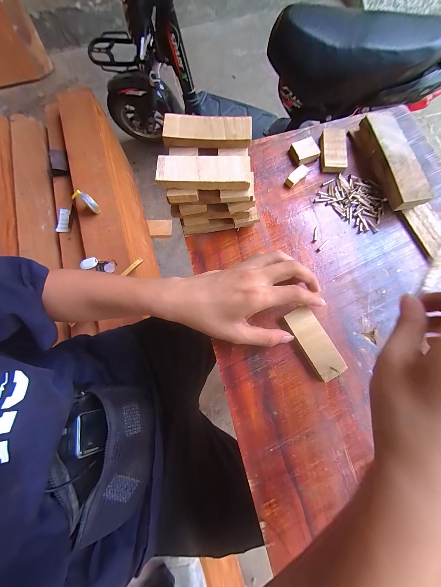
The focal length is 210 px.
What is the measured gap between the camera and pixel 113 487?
0.309 metres

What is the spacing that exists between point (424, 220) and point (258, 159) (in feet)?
0.814

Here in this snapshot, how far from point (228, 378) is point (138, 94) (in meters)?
1.550

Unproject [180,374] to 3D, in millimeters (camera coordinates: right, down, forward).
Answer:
(-85, 172, 449)

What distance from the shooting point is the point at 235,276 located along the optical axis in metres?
0.226

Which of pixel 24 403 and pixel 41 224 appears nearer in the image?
pixel 24 403

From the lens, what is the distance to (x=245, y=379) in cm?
24.8

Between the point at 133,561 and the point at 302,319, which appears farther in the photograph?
the point at 133,561

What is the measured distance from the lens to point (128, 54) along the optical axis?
1011 mm

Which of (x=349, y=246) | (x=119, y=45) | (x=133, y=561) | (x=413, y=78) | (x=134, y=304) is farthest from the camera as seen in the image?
(x=119, y=45)

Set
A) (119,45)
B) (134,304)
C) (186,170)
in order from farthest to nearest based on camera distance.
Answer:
(119,45) → (134,304) → (186,170)

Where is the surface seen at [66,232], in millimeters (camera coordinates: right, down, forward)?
(-615, -244, 846)

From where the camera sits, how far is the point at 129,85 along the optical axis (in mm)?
1127

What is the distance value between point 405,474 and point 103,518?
0.395m

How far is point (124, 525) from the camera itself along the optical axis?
0.320 m

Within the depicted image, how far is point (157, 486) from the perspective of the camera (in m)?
0.367

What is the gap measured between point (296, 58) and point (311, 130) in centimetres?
79.2

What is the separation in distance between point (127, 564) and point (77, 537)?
101 mm

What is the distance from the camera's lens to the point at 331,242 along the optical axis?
0.285 m

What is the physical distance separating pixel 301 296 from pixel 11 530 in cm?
36.2

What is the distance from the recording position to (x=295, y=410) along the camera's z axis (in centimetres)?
23.8

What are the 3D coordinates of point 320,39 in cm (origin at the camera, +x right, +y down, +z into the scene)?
(34.4, -87.6, 72.8)

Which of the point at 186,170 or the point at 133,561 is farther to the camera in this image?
the point at 133,561
